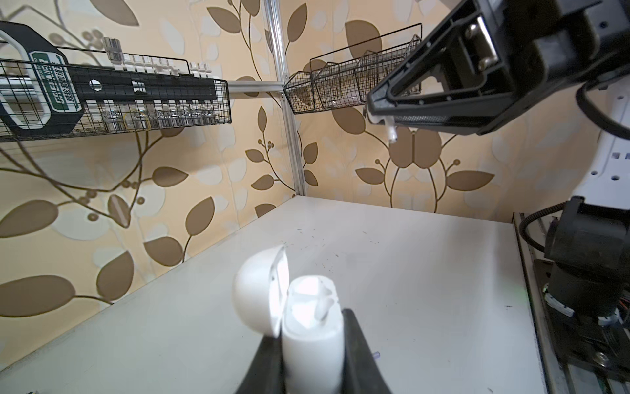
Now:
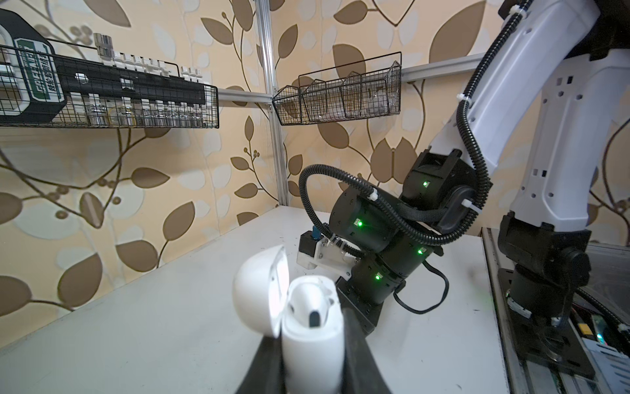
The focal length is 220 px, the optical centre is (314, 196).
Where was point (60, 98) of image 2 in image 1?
[78, 108]
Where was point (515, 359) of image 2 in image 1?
[555, 361]
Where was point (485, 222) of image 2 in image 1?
[517, 206]
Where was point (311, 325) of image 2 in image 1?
moved
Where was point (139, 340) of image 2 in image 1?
[170, 333]
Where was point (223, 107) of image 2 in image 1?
[234, 100]
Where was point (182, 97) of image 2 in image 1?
[193, 94]
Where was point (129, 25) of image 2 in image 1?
[137, 24]
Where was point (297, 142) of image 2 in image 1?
[311, 129]
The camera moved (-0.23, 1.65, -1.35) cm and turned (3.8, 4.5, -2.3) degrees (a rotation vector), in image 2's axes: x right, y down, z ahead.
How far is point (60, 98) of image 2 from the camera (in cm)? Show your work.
Match in image 1: (78, 108)
Lens distortion: small, but non-square pixels can throw off triangulation
Depth ≈ 32.1 cm
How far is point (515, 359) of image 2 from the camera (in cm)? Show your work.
Match in image 1: (555, 361)
Lens distortion: small, but non-square pixels can throw off triangulation
Depth ≈ 28.5 cm
